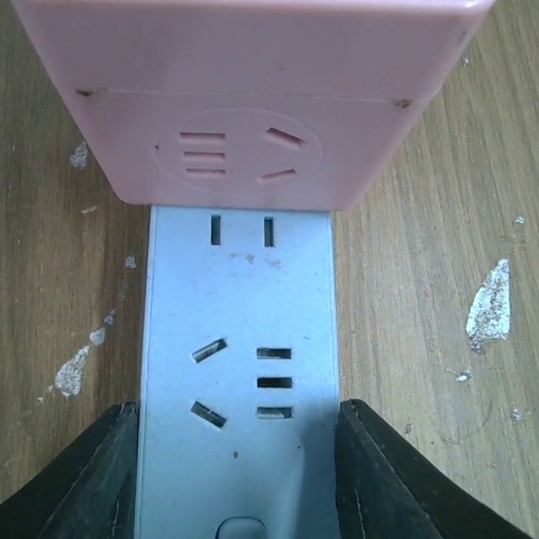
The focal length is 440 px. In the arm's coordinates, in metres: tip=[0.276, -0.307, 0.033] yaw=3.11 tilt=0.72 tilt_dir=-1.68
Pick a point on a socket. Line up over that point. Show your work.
Socket: at (240, 376)
Going straight down, the gripper lands at: (238, 432)
Offset right in the image: about 0.000 m
Offset up in the image: about 0.011 m
Image right, in the arm's axes = (cos(yaw), sin(yaw)) = (cos(3.11), sin(3.11)) = (-1.000, 0.032)
Image up, in the arm's axes = (-sin(yaw), cos(yaw)) = (-0.032, -1.000)
Move = offset right * image right + offset up * image up = 0.000 * (-1.000, 0.032) + 0.011 * (-0.032, -1.000) = (0.000, -0.011) m
Goal = tip + move = (0.276, -0.307) + (0.000, -0.011) = (0.276, -0.318) m
Length of the move = sqrt(0.000^2 + (-0.011)^2) = 0.011 m
Lined up before moving (within 0.02 m)? 0.011 < 0.02, so yes
